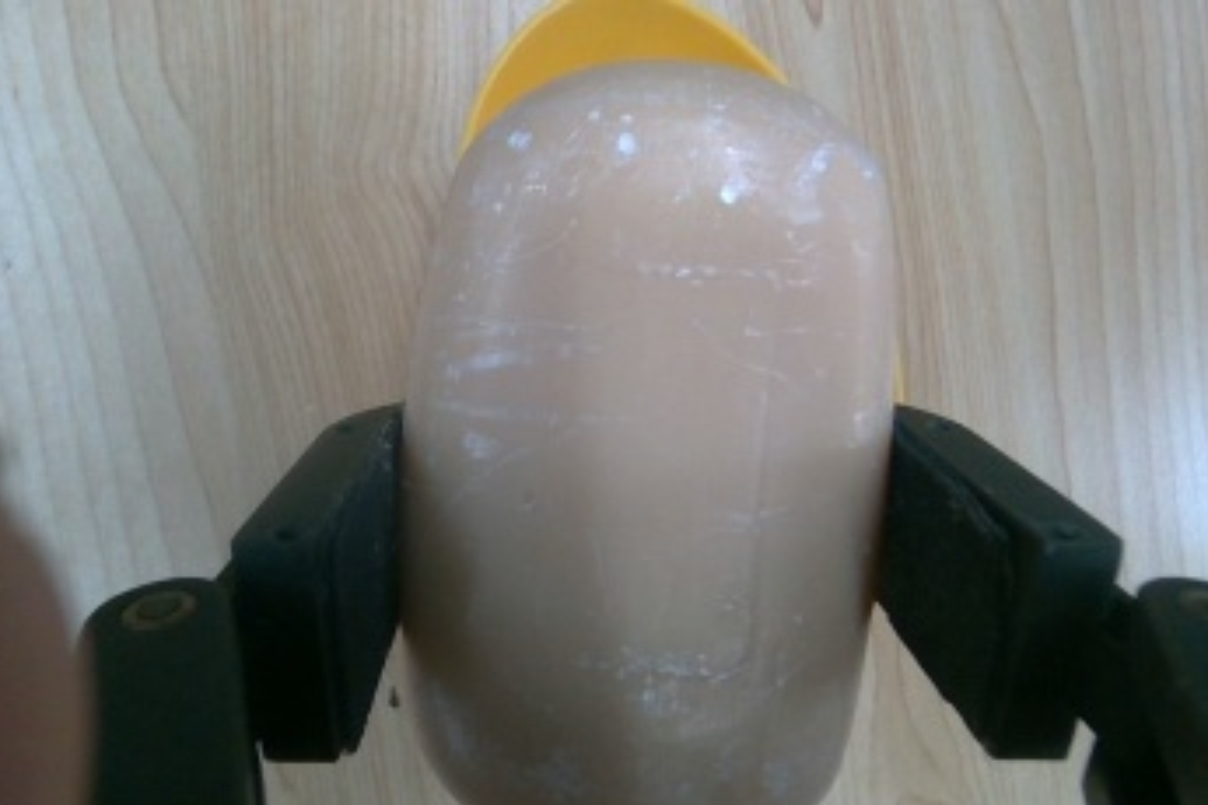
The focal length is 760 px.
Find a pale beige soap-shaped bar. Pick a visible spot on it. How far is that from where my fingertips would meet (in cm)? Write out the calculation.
Where the fingertips would meet: pixel (636, 463), depth ≈ 11.2 cm
Pale beige soap-shaped bar: pixel (653, 383), depth ≈ 7.5 cm
Forward = object depth − fingertip depth = 7.5 − 11.2 = -3.7 cm
Right of the fingertips ≈ -0.1 cm
Down from the fingertips ≈ -1.0 cm
Total distance = √(forward² + right² + down²) = √((-3.7)² + (-0.1)² + (-1.0)²) = 3.8 cm
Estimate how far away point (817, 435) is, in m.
0.079
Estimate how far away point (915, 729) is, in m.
0.194
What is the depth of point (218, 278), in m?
0.173
